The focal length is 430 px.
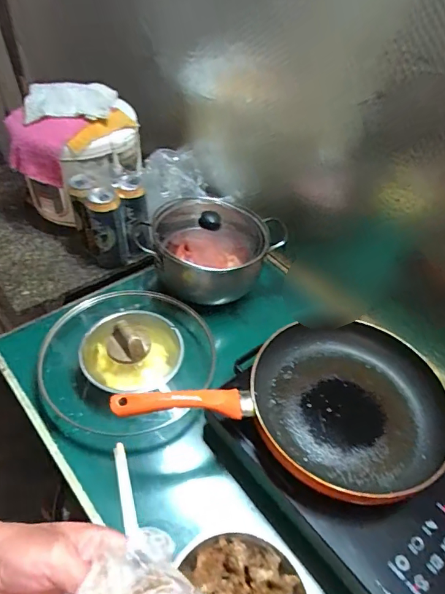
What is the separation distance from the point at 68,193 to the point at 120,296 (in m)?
0.24

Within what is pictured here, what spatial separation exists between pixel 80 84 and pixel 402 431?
899 millimetres

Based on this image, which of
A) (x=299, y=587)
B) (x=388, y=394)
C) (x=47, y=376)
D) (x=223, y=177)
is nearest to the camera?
(x=299, y=587)

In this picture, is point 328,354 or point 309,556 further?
point 328,354

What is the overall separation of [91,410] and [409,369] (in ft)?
1.67

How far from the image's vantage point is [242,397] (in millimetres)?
591

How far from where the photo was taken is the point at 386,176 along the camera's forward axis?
114.3cm

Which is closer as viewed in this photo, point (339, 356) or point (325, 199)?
point (339, 356)

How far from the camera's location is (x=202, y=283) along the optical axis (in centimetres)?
78.0

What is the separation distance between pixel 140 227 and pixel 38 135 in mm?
263

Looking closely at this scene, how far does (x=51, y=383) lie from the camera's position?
818mm

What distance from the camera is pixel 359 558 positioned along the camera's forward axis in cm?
51.6

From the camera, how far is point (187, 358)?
802mm

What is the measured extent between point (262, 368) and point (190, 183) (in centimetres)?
55.1

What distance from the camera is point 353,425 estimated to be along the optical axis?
0.62 m

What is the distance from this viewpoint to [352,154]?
1084 mm

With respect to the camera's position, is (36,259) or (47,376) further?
(36,259)

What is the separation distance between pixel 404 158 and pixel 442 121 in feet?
0.38

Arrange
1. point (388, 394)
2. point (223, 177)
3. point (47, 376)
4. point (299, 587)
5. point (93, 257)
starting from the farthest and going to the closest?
point (223, 177) → point (93, 257) → point (47, 376) → point (388, 394) → point (299, 587)

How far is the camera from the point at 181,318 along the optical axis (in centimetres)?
81.3

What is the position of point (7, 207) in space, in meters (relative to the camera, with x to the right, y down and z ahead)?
(-0.549, -0.228, 1.095)

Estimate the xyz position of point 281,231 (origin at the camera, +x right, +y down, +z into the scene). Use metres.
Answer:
(0.124, -0.138, 0.894)

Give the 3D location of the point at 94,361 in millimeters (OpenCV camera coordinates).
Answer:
(-216, 109, 720)
